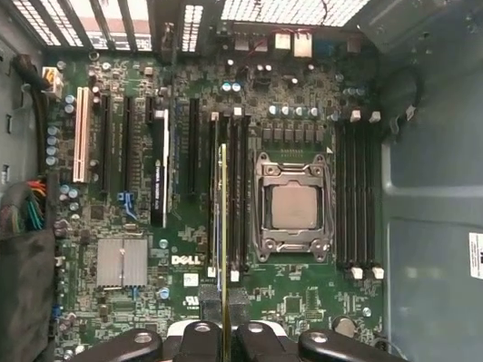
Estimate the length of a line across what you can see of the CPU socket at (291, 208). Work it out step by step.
Physical size ≈ 8.4 cm
Edge pixels: (291, 164), (293, 253)
Size in pixels = √((293 - 291)² + (253 - 164)²) = 89 px
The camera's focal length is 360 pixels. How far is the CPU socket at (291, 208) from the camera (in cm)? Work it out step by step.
Depth = focal length · physical size / size in pixels = 360 · 8.4 / 89 = 34.0 cm
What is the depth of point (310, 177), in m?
0.342
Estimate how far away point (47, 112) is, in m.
0.330
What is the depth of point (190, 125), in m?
0.339
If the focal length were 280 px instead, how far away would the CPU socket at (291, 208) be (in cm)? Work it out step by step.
Depth = focal length · physical size / size in pixels = 280 · 8.4 / 89 = 26.4 cm
